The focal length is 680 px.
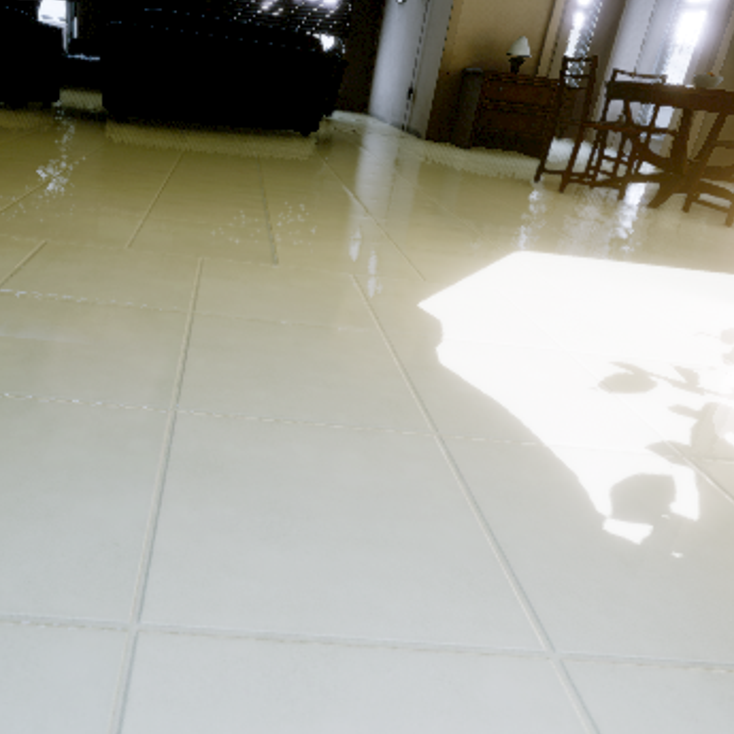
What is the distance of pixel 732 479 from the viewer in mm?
1408

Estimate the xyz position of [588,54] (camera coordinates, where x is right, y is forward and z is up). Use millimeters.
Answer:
(3528, 11829, 5177)

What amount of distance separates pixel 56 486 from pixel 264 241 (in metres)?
1.67

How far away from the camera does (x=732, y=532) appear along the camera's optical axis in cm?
123

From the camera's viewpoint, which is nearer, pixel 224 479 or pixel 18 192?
pixel 224 479

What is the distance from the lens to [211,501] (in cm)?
100

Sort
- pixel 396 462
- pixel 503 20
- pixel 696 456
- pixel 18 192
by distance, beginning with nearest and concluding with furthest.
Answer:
pixel 396 462, pixel 696 456, pixel 18 192, pixel 503 20

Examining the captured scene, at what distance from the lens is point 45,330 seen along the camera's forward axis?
143cm

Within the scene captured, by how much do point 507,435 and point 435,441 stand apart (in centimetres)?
17

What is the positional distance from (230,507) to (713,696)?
2.08ft

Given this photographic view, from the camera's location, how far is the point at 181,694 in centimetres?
69

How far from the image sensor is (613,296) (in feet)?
8.40

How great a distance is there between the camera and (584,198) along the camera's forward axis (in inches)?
198

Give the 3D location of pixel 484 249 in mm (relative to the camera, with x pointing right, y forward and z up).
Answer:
(461, 2947, 492)

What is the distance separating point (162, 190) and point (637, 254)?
7.30 feet

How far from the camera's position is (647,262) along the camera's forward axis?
3.23 meters

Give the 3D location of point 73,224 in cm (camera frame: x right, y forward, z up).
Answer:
(-105, 227, 51)

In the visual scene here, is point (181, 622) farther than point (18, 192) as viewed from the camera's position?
No

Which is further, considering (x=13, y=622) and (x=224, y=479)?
(x=224, y=479)

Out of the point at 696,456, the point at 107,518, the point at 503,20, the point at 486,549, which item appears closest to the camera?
the point at 107,518

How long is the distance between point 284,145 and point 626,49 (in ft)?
27.1

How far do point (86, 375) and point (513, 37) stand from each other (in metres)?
7.66

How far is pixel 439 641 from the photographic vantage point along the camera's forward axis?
851 millimetres
